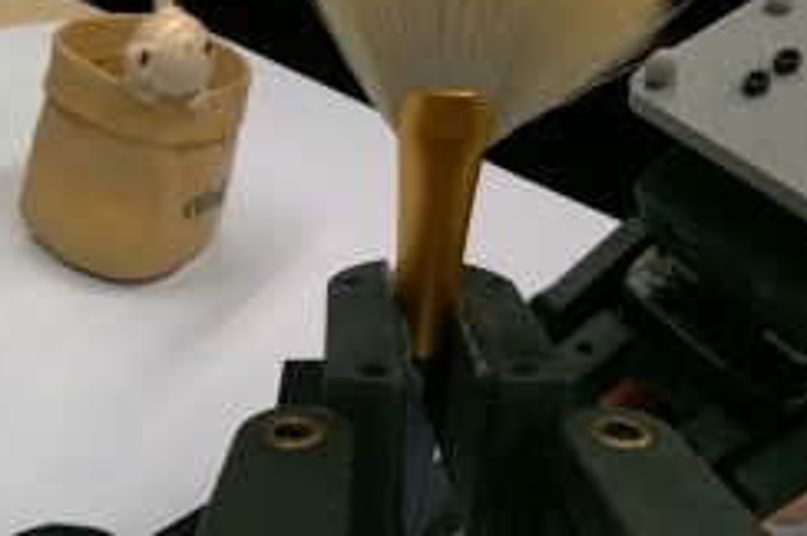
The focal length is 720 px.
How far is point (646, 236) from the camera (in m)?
0.181
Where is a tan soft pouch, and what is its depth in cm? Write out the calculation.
Location: (130, 163)
Edges: (38, 128), (229, 169)
Apparent size = √((229 - 38)² + (169 - 128)²) = 195 px
Actual size ≈ 6.8 cm
Distance = focal length × actual size / apparent size = 720 × 6.8 / 195 = 25.1 cm
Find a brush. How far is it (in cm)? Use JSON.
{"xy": [487, 18], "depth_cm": 8.4}
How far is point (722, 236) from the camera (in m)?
0.137
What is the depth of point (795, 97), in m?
0.124
